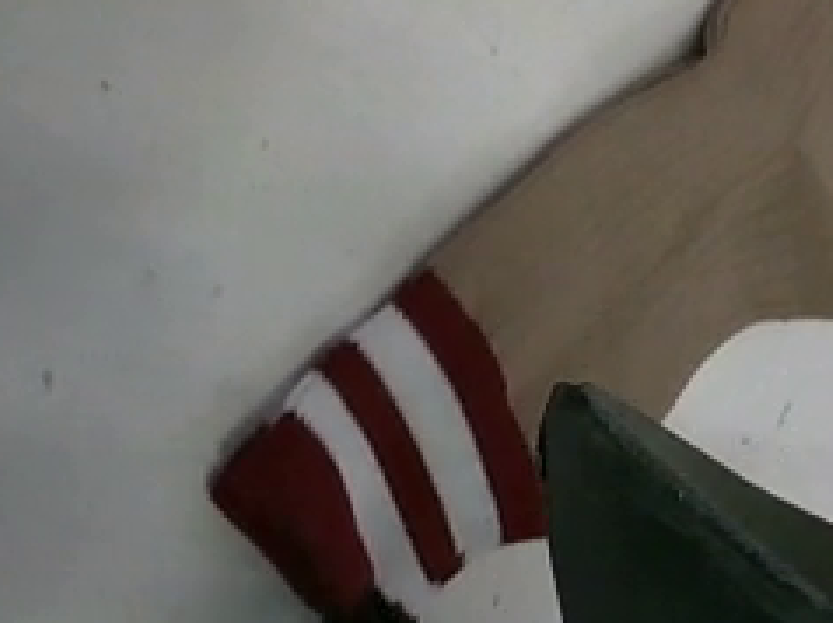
Q: Suppose a half-photo thumbnail must include the taupe sock @ x=698, y=215. Which half, right or left, should it show?
A: right
Q: To get the maroon-and-white cuff sliding away from the taupe sock @ x=698, y=215, which side of it do I hit, right or left, camera view?
A: right
Q: Viewed upside down, would the maroon-and-white cuff look higher in the photo than the taupe sock @ x=698, y=215?
A: yes
